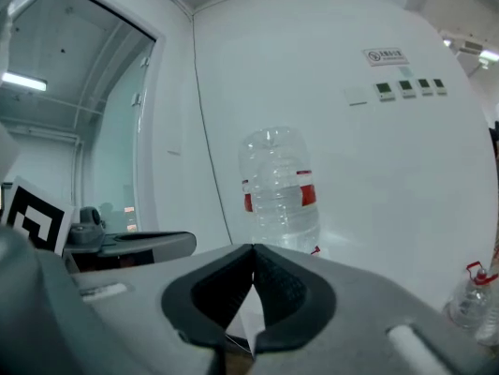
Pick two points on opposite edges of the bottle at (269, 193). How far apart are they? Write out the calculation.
Physical size ≈ 22.0 cm
Endpoints: (245, 197), (313, 187)
Apparent size = √((313 − 245)² + (197 − 187)²) = 69 px
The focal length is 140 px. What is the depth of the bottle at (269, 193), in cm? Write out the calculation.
Depth = focal length × physical size / apparent size = 140 × 22.0 / 69 = 44.6 cm
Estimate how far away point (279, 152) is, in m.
0.420
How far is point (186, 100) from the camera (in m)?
0.898
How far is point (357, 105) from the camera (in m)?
0.525
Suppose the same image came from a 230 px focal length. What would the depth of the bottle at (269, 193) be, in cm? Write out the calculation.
Depth = focal length × physical size / apparent size = 230 × 22.0 / 69 = 73.3 cm
